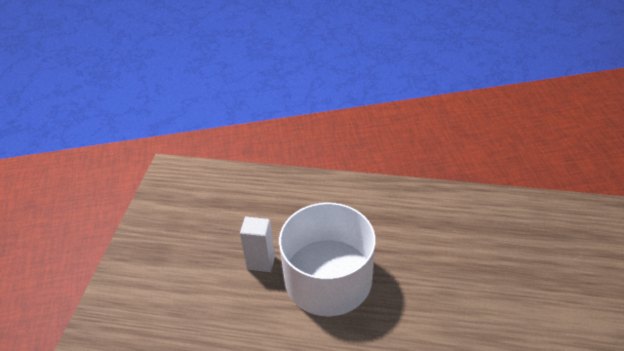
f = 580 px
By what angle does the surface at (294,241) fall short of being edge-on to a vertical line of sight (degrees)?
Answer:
0
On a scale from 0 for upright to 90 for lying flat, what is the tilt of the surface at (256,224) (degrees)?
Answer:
90
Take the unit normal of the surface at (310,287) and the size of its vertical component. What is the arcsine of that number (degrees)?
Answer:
0
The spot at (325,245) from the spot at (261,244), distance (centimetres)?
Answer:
7
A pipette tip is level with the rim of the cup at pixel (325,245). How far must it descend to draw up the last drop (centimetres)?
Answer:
5
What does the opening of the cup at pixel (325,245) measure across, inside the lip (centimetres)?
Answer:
7
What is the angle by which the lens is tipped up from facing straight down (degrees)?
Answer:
45
